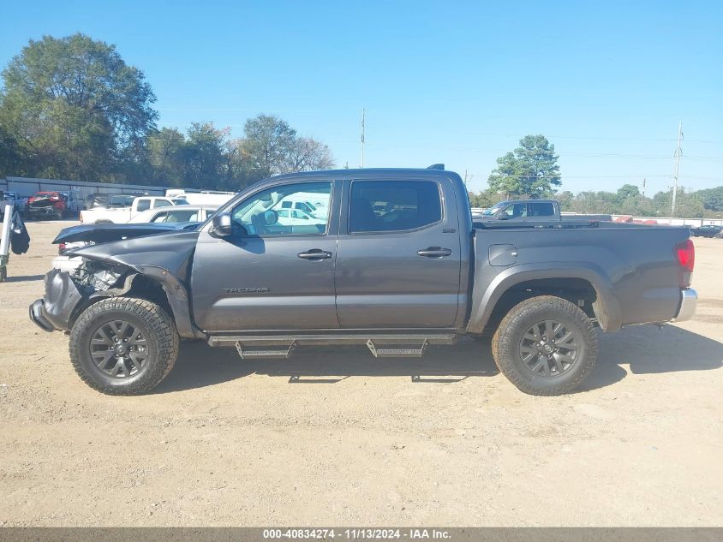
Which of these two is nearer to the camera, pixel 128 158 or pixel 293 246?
pixel 293 246

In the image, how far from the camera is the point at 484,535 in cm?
302

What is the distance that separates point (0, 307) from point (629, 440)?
8.64 metres

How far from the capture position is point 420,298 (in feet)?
16.3

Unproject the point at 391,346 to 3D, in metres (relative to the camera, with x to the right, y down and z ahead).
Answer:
(0.27, 0.68, 5.05)

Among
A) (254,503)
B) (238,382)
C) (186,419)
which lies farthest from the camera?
(238,382)

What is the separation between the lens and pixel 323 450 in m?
4.00

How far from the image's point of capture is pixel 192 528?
10.1 feet

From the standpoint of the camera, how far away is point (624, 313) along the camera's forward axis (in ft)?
16.5

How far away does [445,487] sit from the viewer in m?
3.50

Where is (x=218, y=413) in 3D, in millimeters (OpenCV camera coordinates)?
(-1179, 1176, 4663)

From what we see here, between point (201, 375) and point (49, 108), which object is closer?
point (201, 375)

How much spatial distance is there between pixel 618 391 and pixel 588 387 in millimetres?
253

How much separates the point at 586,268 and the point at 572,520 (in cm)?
237

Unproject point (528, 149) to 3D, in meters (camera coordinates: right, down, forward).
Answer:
(17.10, -12.48, 57.89)

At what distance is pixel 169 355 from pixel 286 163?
65878mm

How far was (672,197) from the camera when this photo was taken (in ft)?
196

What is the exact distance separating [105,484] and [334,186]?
2.97 metres

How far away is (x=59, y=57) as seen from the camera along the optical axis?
171ft

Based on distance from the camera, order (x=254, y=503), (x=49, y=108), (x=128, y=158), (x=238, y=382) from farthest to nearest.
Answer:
1. (x=128, y=158)
2. (x=49, y=108)
3. (x=238, y=382)
4. (x=254, y=503)

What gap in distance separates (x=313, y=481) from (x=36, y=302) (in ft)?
11.7

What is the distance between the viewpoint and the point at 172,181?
63.1m

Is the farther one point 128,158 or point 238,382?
point 128,158
